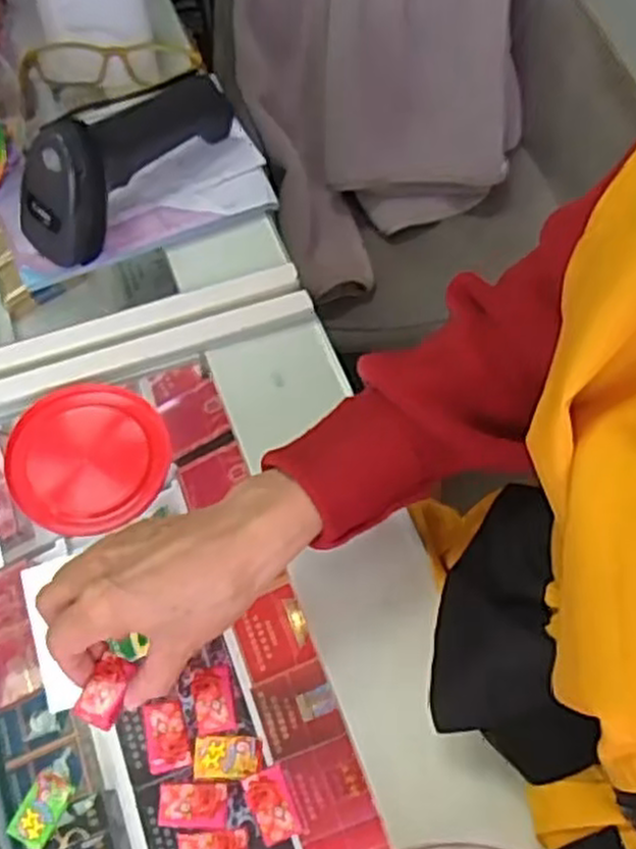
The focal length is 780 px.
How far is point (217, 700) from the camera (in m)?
0.423
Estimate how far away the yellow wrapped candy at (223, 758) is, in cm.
41.3
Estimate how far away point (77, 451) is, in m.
0.487
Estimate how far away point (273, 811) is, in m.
0.397
